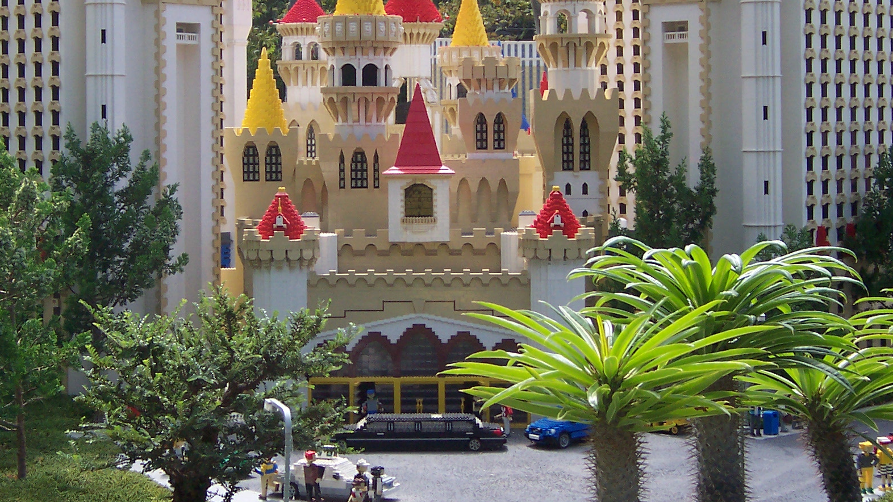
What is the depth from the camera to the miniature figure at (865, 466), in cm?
358.0
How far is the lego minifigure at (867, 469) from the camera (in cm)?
358.0
